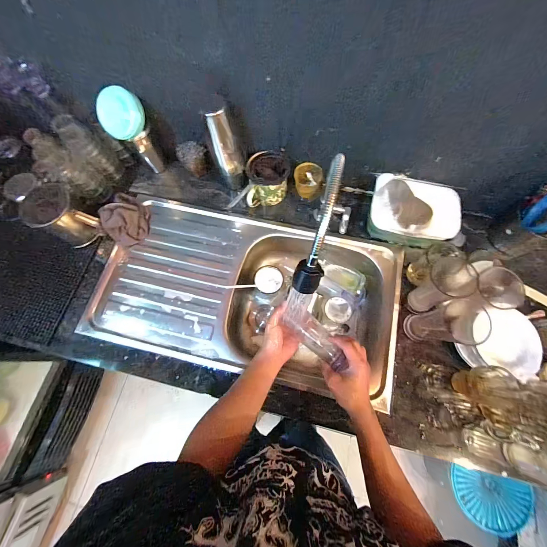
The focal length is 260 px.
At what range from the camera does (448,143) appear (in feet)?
1.905

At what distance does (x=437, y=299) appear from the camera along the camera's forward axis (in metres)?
0.558

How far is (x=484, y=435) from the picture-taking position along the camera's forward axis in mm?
573

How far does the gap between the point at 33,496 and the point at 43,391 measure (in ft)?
1.351

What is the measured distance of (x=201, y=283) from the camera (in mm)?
672

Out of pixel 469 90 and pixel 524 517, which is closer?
pixel 469 90

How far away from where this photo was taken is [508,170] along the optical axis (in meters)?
0.570

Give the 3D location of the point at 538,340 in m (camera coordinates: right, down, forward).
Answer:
(0.562, 0.143, 0.560)

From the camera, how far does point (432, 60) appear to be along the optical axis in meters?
0.505

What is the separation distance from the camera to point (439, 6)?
456 millimetres

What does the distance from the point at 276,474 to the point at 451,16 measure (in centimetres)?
76.5

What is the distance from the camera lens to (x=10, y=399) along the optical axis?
102.0cm

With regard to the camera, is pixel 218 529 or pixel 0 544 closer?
pixel 218 529

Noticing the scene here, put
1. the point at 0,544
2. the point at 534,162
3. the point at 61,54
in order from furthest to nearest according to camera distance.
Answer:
the point at 0,544
the point at 61,54
the point at 534,162

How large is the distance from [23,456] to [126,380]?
459 mm

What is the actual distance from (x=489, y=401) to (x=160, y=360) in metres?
0.713

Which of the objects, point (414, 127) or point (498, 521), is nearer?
point (414, 127)

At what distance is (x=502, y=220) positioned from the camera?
2.091 ft

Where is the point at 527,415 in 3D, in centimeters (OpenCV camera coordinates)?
(49.4, 27.6, 51.2)

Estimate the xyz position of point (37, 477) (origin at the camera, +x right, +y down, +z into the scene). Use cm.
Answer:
(-97.6, 84.2, 108.9)

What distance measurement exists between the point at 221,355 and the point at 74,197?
1.739ft

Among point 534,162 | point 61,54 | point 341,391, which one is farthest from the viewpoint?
point 61,54

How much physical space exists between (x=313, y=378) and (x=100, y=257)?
2.164 feet
